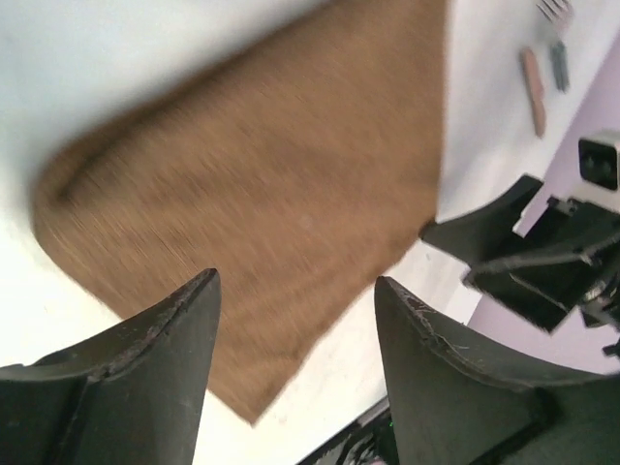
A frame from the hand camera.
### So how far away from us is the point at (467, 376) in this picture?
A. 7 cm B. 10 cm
A

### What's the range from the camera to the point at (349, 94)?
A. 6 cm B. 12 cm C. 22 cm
C

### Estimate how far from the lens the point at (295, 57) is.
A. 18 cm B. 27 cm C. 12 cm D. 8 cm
A

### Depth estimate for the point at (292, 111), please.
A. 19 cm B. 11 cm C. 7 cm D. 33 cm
A

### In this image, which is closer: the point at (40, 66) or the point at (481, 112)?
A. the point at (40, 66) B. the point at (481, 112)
A

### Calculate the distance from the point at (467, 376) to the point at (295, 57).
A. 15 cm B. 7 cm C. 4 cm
A

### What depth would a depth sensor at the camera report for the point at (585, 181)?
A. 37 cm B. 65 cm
A

